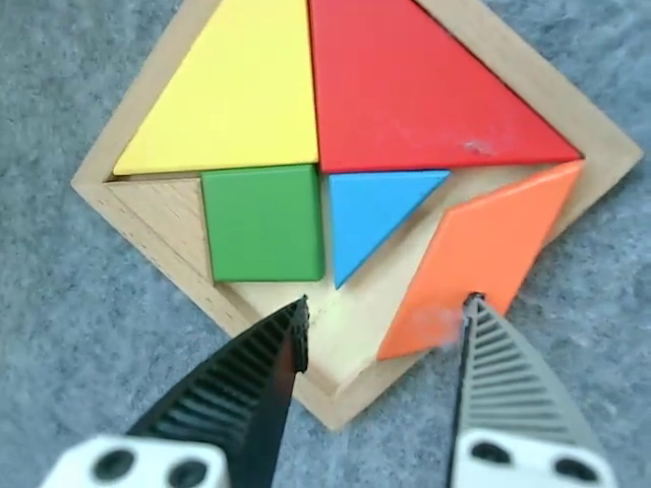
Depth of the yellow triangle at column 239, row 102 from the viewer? about 13.3 centimeters
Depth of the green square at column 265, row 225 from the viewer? about 13.9 centimeters
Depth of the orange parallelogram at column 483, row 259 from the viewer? about 12.3 centimeters
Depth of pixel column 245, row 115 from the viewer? about 13.3 centimeters
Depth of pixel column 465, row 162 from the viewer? about 12.3 centimeters
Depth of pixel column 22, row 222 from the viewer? about 16.9 centimeters
